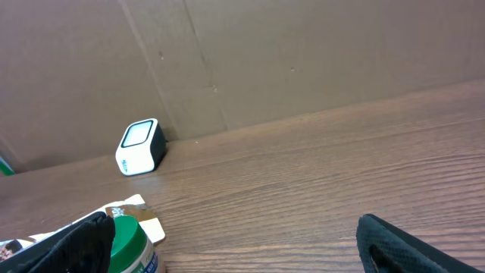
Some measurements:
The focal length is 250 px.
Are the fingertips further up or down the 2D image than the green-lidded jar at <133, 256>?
up
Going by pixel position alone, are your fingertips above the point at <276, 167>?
no
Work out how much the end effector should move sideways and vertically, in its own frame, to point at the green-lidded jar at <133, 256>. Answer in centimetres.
11.1 to the left / 14.9 down
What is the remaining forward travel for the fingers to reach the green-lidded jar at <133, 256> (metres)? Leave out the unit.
0.106
